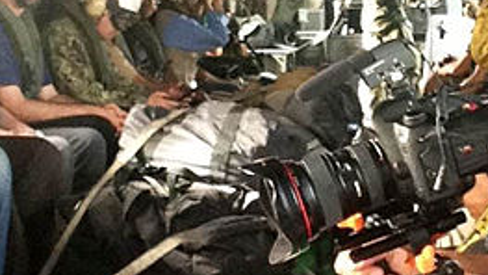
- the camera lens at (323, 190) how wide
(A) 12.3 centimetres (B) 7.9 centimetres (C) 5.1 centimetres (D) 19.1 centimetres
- B
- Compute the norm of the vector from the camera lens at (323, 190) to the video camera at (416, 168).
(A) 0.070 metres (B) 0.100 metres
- B
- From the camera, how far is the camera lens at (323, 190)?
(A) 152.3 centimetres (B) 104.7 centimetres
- A
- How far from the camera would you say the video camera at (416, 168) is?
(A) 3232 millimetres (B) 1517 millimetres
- B
